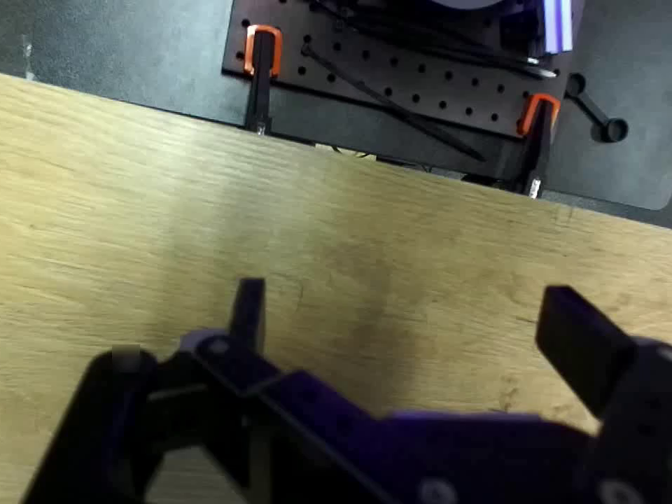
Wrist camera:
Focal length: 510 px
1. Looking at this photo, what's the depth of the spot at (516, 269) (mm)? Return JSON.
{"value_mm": 322}
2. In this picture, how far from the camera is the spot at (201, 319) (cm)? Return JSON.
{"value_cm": 27.2}
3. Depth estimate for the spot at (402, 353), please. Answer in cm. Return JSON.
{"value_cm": 30.8}
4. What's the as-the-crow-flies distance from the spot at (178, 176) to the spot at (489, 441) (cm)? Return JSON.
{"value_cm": 21.3}
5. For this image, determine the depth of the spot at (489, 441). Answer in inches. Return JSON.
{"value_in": 3.6}
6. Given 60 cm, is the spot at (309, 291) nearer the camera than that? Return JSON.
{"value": true}
